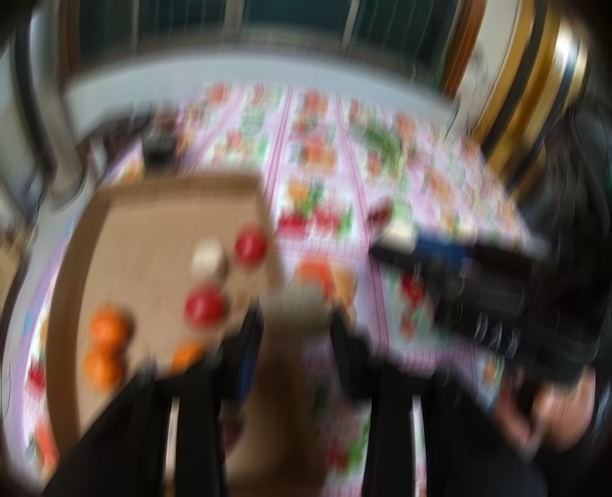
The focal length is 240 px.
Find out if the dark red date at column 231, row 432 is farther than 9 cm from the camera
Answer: Yes
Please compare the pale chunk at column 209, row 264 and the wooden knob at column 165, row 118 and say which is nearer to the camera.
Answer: Of the wooden knob at column 165, row 118 and the pale chunk at column 209, row 264, the one nearer the lens is the pale chunk.
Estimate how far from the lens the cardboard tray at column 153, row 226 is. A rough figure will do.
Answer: The depth of the cardboard tray at column 153, row 226 is 23 cm.
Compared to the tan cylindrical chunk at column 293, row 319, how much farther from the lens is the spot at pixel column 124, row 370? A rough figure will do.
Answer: From the camera, the spot at pixel column 124, row 370 is more distant than the tan cylindrical chunk at column 293, row 319 by 4 cm.
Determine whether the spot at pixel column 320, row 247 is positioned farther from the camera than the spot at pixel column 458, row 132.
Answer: No
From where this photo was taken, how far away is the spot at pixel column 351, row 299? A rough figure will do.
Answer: The distance between the lens and the spot at pixel column 351, row 299 is 22 cm.
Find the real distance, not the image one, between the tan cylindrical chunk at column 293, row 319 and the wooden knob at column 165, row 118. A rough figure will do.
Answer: Measured in 3D, the distance from the tan cylindrical chunk at column 293, row 319 to the wooden knob at column 165, row 118 is 29 cm.
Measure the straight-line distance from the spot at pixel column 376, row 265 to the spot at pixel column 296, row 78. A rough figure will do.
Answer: In the real scene, the spot at pixel column 376, row 265 and the spot at pixel column 296, row 78 are separated by 128 cm, point to point.
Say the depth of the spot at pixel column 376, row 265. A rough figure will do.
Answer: The spot at pixel column 376, row 265 sits 14 cm from the camera.
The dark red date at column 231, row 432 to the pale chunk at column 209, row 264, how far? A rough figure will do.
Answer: The segment joining the dark red date at column 231, row 432 and the pale chunk at column 209, row 264 has a length of 13 cm.
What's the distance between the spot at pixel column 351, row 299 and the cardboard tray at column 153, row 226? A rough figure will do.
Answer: As the crow flies, the spot at pixel column 351, row 299 to the cardboard tray at column 153, row 226 is 22 cm.
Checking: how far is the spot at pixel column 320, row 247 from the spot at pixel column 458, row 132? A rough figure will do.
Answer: The distance separating the spot at pixel column 320, row 247 and the spot at pixel column 458, row 132 is roughly 159 cm.
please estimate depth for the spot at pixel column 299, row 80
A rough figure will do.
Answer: Measured from the camera, the spot at pixel column 299, row 80 is 103 cm away.
